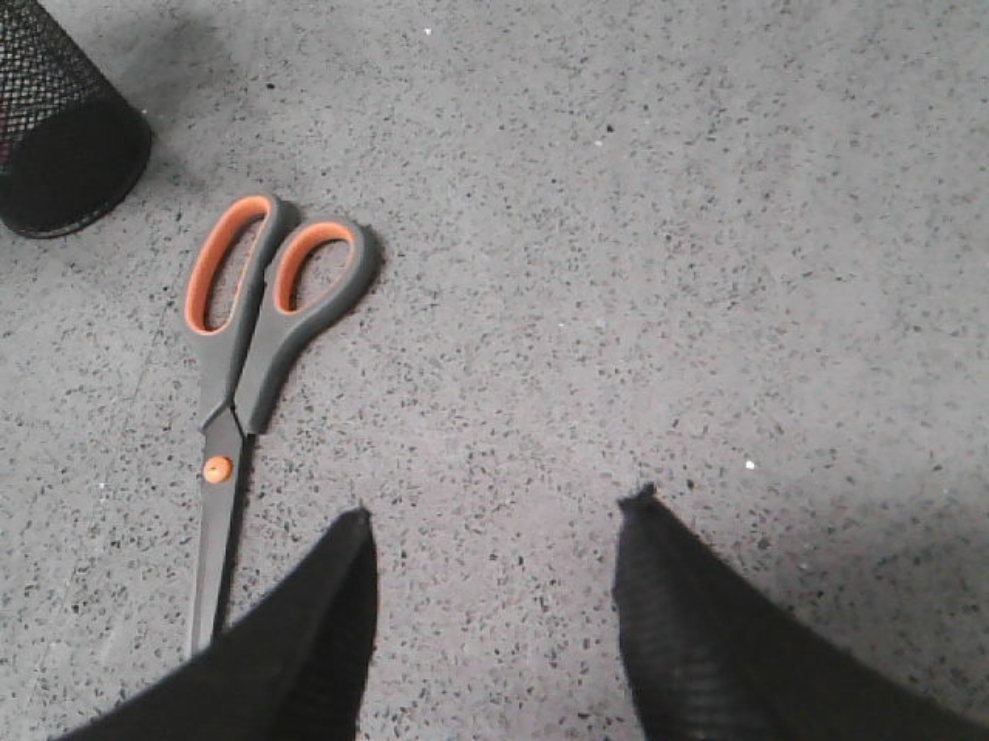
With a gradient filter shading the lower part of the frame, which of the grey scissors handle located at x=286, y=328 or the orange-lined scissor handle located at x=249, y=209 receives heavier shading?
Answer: the grey scissors handle
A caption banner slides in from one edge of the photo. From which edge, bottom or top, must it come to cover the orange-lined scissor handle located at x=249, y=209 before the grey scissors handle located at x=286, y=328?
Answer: top
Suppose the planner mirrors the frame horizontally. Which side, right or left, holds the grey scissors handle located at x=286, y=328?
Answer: right
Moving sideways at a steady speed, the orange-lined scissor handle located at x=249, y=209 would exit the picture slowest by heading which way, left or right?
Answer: right
